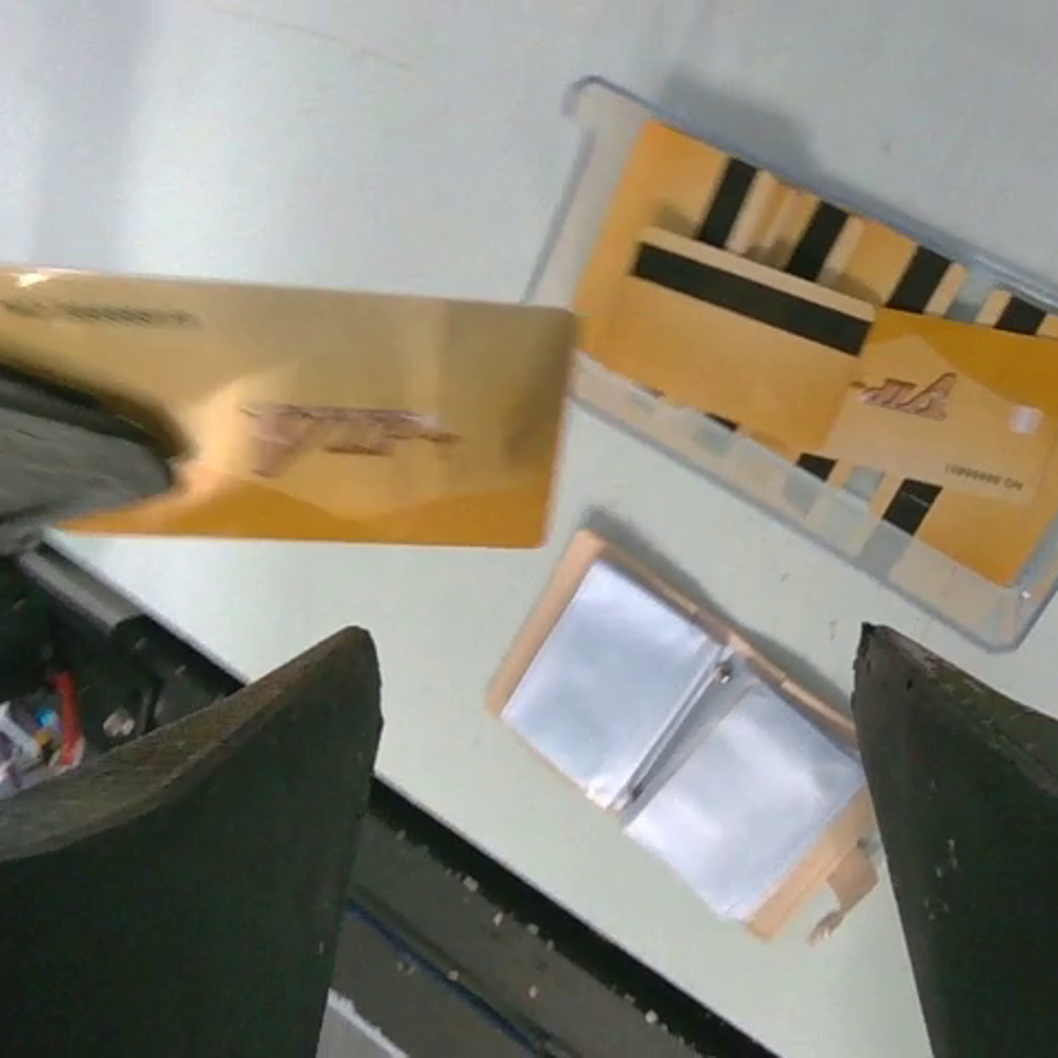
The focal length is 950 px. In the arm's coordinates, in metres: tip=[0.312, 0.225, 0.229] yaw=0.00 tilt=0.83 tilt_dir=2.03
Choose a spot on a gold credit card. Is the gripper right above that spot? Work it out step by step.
Gold credit card: pixel (360, 408)
Going straight down, the gripper lands at: (873, 494)
Gap right in the image: about -0.039 m
Gap up in the image: about 0.036 m
Image right, in the arm's axes = (cos(yaw), sin(yaw)) = (cos(0.00), sin(0.00)) = (1.000, 0.000)
Image up, in the arm's axes = (-sin(yaw), cos(yaw)) = (0.000, 1.000)
Move = gap right * image right + gap up * image up = -0.039 * (1.000, 0.000) + 0.036 * (0.000, 1.000) = (-0.039, 0.036) m
Target = tip + move = (0.312, 0.225) + (-0.039, 0.036) = (0.273, 0.261) m
Distance to move = sqrt((-0.039)^2 + 0.036^2) = 0.053 m
Lined up (within 0.02 m)? 0.053 >= 0.02, so no
